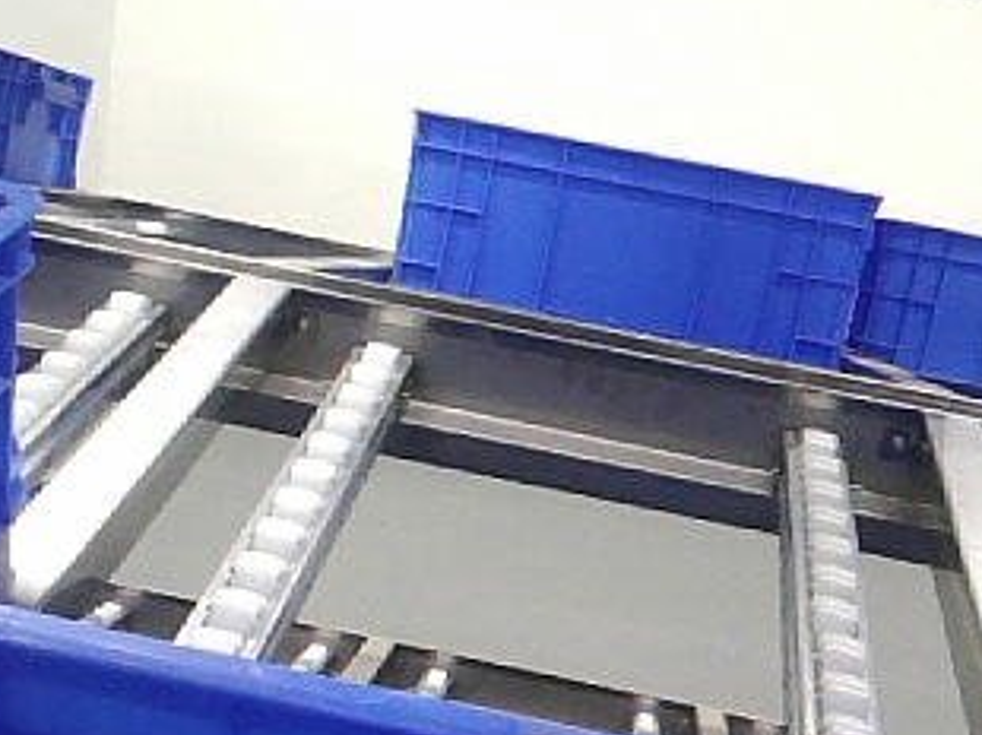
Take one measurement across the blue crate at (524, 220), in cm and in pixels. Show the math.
Real size ≈ 41.3 cm
Edges: (408, 199), (856, 282)
Size in the image = √((856 - 408)² + (282 - 199)²) = 456 px
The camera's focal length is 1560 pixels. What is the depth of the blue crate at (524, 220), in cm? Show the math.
Distance from the camera = focal length × real size / size in the image = 1560 × 41.3 / 456 = 141.3 cm
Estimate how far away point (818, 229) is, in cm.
140.2
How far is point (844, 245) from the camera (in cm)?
140.3
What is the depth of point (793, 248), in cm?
140.5
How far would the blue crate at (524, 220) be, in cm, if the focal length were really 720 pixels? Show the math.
Distance from the camera = focal length × real size / size in the image = 720 × 41.3 / 456 = 65.2 cm
